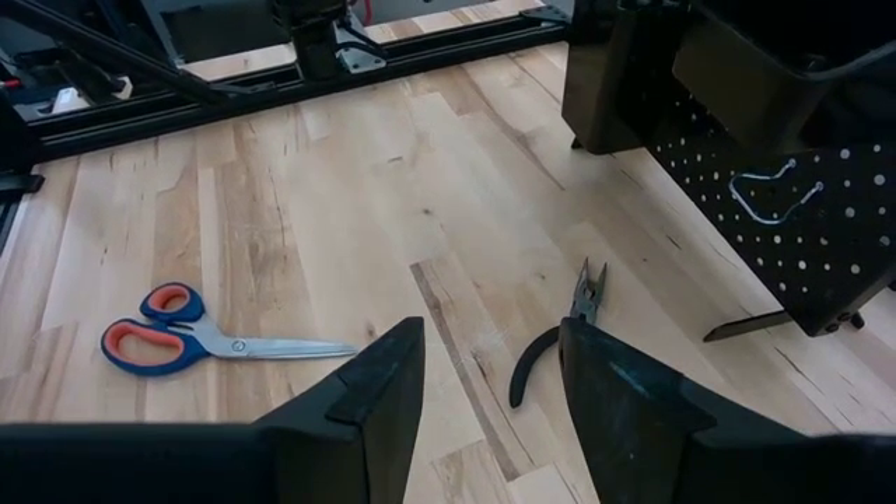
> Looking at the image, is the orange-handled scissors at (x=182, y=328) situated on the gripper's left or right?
left
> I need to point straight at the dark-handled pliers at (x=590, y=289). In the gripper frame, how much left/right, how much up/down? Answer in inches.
4.2 right, 4.1 down
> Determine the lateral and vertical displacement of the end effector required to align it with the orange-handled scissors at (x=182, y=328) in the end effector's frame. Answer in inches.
8.9 left, 5.1 down
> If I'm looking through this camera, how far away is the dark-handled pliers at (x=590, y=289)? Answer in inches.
14.9
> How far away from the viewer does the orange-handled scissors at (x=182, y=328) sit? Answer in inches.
14.3
